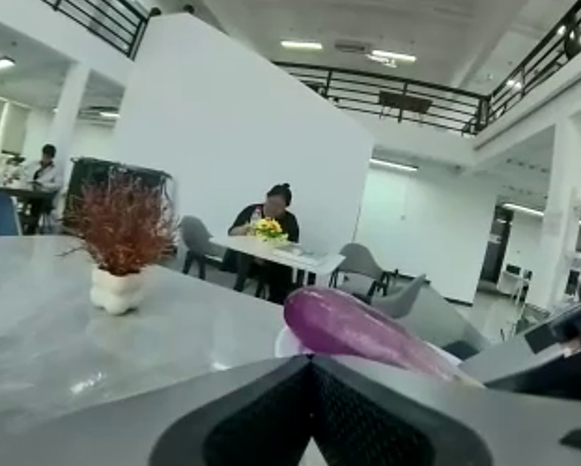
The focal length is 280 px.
Of point (x=268, y=227) and the eggplant at (x=357, y=326), the one nearer the lens is the eggplant at (x=357, y=326).
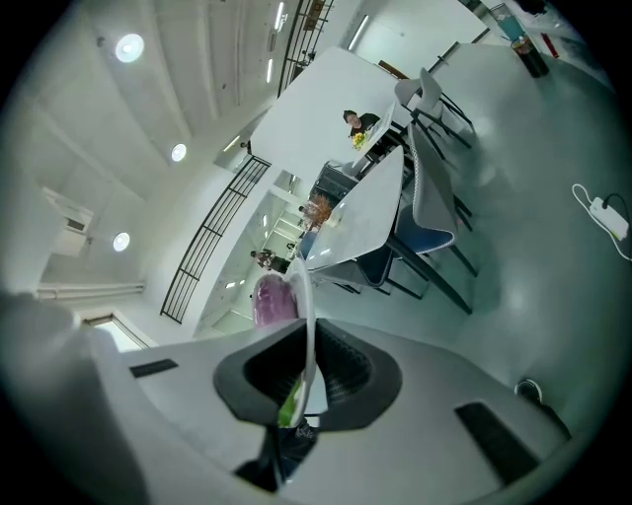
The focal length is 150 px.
Of point (x=452, y=213) and point (x=324, y=239), the one nearer the lens is point (x=452, y=213).
